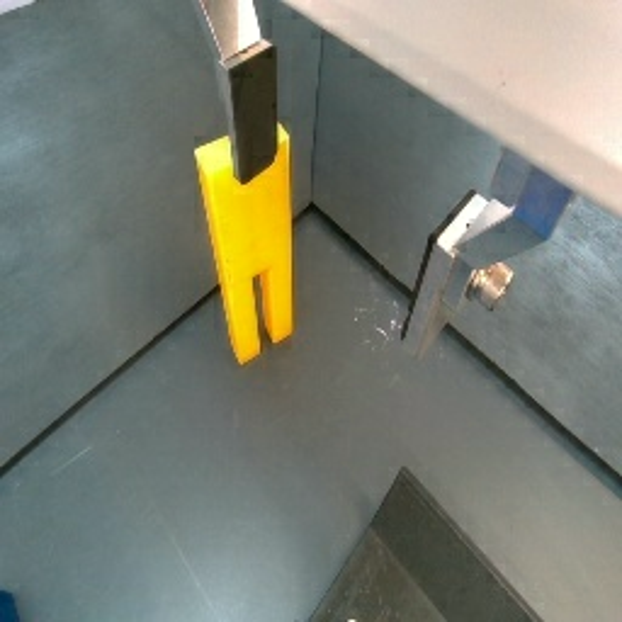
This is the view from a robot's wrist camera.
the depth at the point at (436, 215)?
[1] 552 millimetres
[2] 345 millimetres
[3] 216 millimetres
2

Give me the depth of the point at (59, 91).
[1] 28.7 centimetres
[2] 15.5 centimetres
1

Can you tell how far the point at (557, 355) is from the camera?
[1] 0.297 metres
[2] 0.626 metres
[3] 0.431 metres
1

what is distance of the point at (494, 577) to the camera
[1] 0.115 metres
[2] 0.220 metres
2

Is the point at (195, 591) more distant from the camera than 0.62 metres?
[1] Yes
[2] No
2

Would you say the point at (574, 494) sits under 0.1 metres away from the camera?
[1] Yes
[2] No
2

